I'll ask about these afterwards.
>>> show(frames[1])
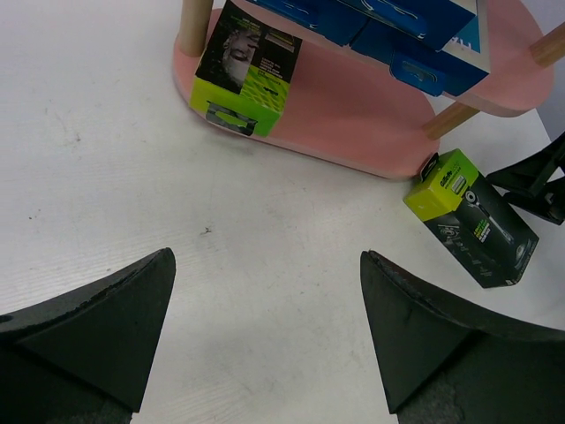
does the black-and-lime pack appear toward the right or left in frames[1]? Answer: right
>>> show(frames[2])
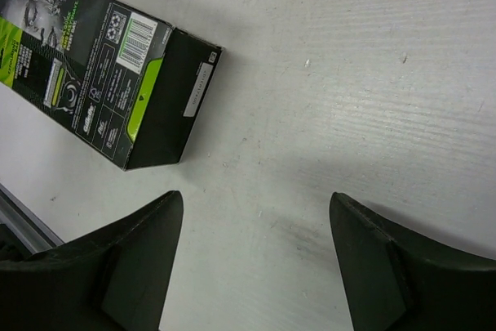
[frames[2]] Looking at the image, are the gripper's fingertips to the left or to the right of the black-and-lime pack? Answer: right
